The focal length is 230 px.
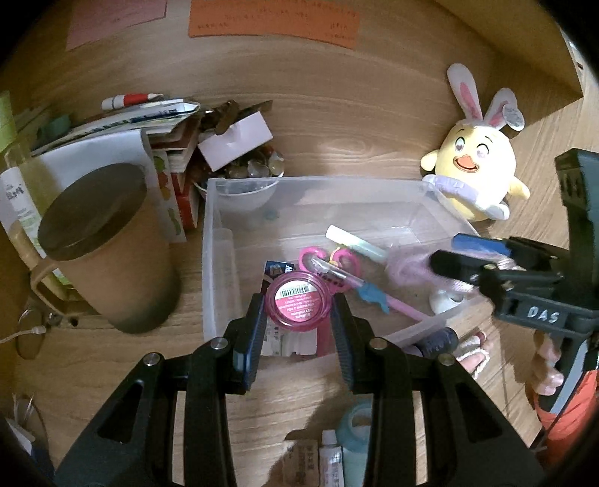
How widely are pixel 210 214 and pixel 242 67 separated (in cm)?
19.3

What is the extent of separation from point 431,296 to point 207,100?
33.7 cm

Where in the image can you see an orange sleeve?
[576, 400]

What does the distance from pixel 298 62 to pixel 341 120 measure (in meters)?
0.106

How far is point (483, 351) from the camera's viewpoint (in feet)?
0.520

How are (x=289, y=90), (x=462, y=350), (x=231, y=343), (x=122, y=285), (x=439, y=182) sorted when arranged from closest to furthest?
(x=231, y=343)
(x=122, y=285)
(x=462, y=350)
(x=289, y=90)
(x=439, y=182)

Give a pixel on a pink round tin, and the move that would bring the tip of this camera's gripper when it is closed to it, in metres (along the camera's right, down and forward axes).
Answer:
(298, 302), offset (0.000, -0.003, -0.011)

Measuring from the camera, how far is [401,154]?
1.187 ft

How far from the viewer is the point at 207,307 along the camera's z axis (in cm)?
10.4

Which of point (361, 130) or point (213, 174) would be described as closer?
point (213, 174)

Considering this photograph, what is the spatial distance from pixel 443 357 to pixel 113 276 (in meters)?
0.170

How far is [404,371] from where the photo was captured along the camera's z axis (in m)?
0.060

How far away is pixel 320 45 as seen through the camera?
0.206m

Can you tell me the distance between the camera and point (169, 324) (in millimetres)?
165

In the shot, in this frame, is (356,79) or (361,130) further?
(361,130)

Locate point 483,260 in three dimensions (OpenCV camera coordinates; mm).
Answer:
(121, 12, 116)

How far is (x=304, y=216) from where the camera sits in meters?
0.239

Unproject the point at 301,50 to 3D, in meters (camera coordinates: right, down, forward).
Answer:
(0.003, -0.232, 0.208)

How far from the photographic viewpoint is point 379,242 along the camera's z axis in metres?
0.268
